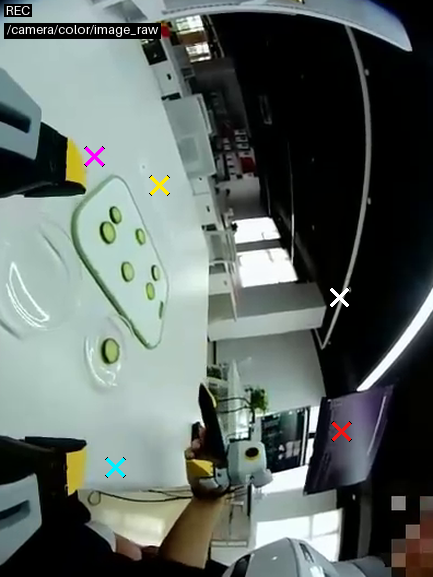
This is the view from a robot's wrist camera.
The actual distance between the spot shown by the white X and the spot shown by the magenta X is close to 424 cm.
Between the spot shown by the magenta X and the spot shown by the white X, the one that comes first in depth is the spot shown by the magenta X.
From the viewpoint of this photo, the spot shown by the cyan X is 21 cm away.
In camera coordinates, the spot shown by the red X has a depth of 71 cm.
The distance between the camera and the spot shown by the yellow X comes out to 59 cm.
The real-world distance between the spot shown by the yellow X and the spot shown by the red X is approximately 109 cm.
